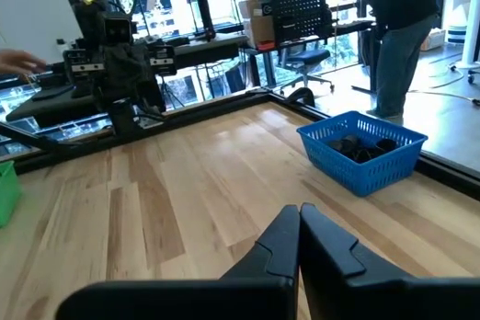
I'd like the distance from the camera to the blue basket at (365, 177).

14.0 in.

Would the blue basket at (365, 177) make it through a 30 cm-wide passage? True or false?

True.

